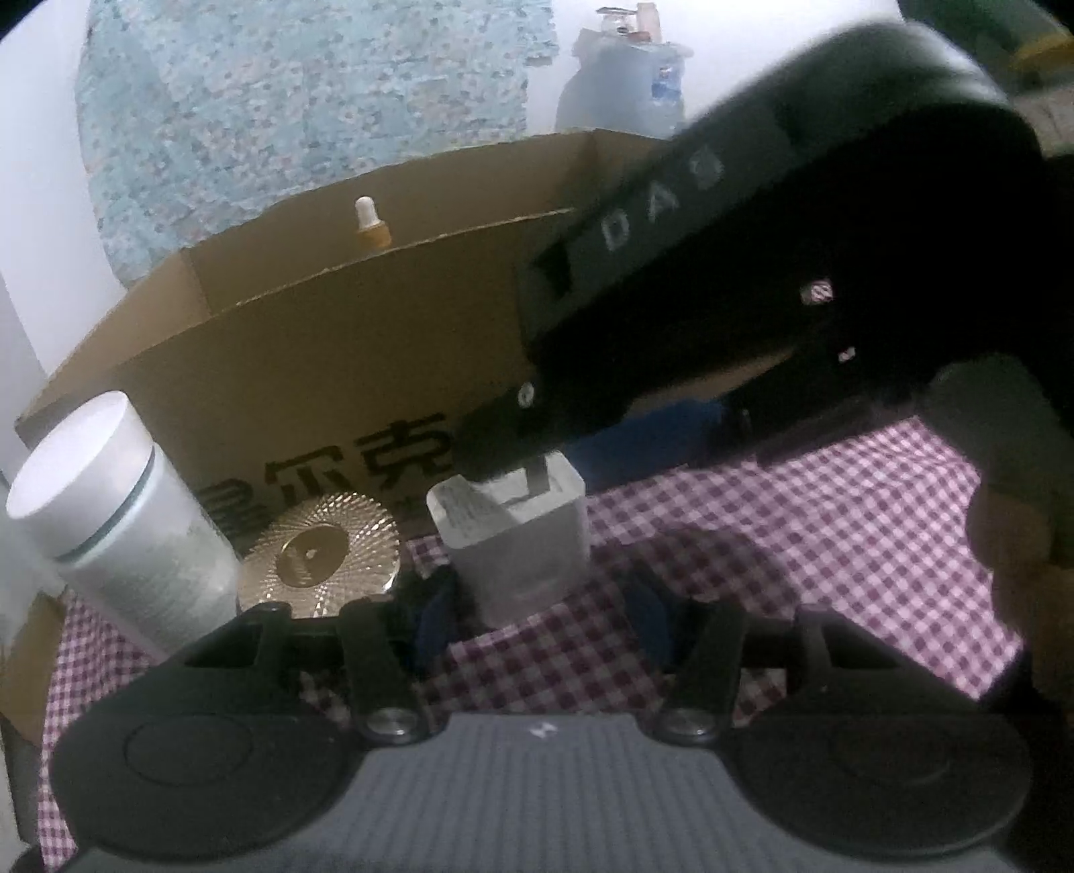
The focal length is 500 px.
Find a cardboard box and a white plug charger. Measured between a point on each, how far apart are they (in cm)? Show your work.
Cardboard box: at (323, 375), depth ≈ 14.4 cm
White plug charger: at (517, 538), depth ≈ 14.2 cm
Difference across the image ≈ 7.8 cm
Depth difference = 14.4 - 14.2 = 0.2 cm
Distance = √(difference across the image² + depth difference²) = √(7.8² + 0.2²) = 7.8 cm
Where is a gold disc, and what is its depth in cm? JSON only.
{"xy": [319, 555], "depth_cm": 14.2}
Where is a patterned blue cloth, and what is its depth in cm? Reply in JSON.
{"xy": [303, 113], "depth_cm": 99.1}
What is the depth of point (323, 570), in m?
0.137
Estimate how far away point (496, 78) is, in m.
1.143
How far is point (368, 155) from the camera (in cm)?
114.7
